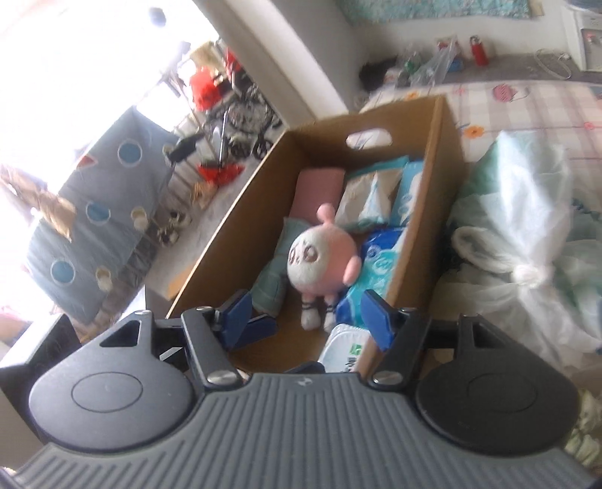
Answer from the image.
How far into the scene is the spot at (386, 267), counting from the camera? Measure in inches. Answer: Roughly 11.3 inches
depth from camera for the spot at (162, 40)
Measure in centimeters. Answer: Roughly 201.6 centimeters
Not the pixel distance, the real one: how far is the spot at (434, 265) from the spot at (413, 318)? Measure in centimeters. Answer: Roughly 19.5 centimeters
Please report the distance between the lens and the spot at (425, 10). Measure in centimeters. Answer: Roughly 128.1 centimeters
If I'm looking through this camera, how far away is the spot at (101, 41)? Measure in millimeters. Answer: Roughly 1648 millimeters
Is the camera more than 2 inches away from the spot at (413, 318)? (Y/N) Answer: Y
